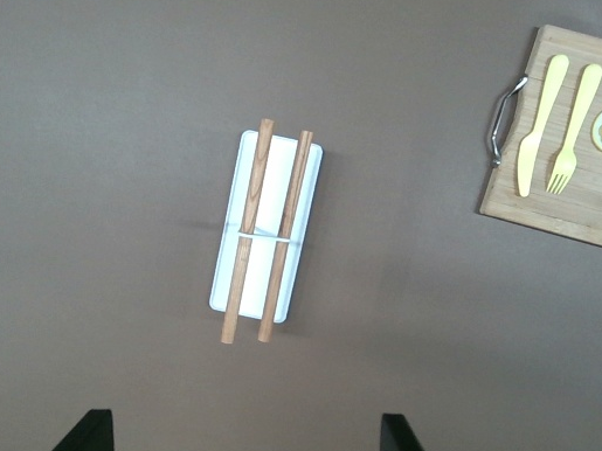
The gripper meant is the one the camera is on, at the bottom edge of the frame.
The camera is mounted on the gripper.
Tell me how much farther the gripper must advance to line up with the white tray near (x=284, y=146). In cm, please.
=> 40.9 cm
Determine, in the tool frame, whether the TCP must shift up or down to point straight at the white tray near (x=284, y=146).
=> up
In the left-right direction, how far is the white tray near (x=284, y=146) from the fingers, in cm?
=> right by 2.0 cm
